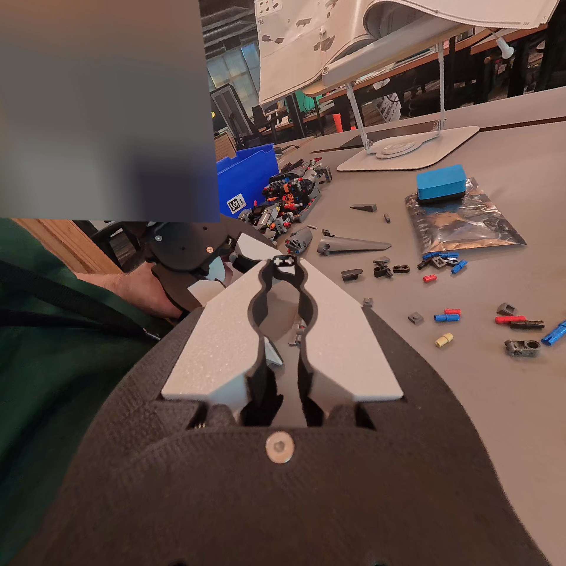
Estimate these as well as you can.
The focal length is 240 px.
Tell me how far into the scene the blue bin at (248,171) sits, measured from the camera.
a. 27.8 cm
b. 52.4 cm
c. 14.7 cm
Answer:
b
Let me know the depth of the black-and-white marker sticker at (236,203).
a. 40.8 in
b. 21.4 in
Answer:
b
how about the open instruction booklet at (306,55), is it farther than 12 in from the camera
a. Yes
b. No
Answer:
a
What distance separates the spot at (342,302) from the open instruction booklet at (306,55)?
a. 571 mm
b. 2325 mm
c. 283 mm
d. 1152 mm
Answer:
a
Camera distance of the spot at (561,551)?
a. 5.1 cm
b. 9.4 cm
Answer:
b
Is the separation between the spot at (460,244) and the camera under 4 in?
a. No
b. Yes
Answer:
a
